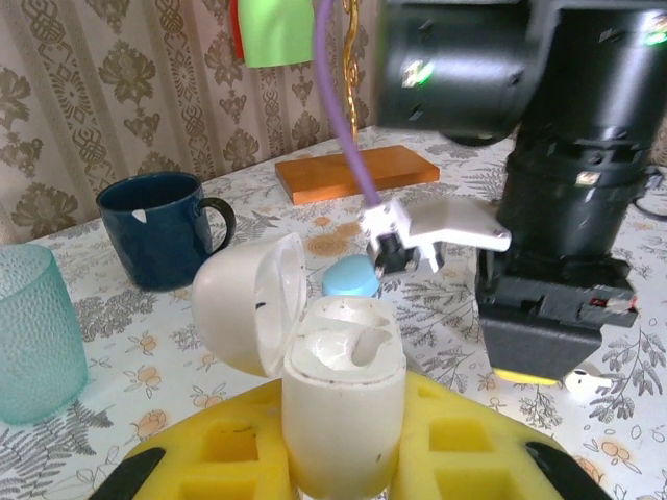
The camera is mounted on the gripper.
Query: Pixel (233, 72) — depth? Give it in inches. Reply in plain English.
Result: Relative to the camera, pixel (233, 72) sits at a depth of 23.6 in.
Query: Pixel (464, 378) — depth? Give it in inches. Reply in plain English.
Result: Relative to the camera, pixel (464, 378) sits at a depth of 10.9 in.
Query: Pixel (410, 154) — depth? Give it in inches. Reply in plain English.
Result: Relative to the camera, pixel (410, 154) sits at a depth of 24.5 in.
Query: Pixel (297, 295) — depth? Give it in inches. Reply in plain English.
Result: Relative to the camera, pixel (297, 295) sits at a depth of 3.3 in.
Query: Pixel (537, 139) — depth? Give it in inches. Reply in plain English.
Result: Relative to the camera, pixel (537, 139) sits at a depth of 7.2 in.
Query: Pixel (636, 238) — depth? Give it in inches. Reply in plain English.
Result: Relative to the camera, pixel (636, 238) sits at a depth of 16.7 in.
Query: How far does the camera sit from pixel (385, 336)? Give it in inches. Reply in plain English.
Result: The range from the camera to pixel (385, 336) is 2.9 in.
